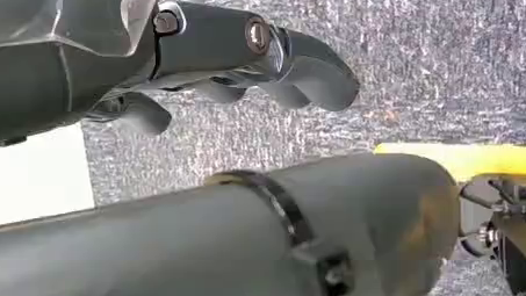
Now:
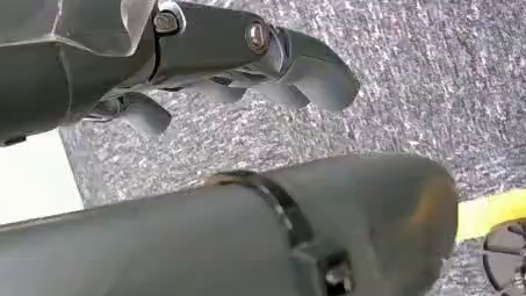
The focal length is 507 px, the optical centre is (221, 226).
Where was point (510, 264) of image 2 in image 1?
[479, 215]
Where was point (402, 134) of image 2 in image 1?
[416, 59]
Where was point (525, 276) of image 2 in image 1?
[489, 232]
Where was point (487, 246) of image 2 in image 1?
[463, 193]
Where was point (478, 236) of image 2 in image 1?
[459, 181]
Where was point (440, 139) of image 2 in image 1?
[453, 75]
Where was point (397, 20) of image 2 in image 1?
out of view
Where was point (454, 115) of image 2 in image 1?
[475, 53]
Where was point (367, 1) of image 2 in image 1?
out of view
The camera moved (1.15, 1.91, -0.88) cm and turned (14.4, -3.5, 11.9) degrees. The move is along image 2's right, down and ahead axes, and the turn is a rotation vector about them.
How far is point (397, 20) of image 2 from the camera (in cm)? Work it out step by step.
In image 1: out of view, so can't triangulate
Estimated depth ~ 53.1 cm
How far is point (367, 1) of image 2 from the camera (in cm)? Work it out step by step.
In image 1: out of view, so can't triangulate
Estimated depth ~ 54.7 cm
